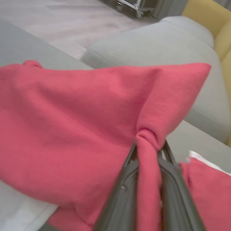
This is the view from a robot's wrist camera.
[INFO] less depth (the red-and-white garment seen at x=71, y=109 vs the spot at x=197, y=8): the red-and-white garment seen at x=71, y=109
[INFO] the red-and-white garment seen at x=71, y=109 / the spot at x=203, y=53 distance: 39 inches
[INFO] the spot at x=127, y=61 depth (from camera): 20 inches
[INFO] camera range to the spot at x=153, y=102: 4 inches
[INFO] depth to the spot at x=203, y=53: 34 inches
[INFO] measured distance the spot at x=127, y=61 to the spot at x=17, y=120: 16 inches
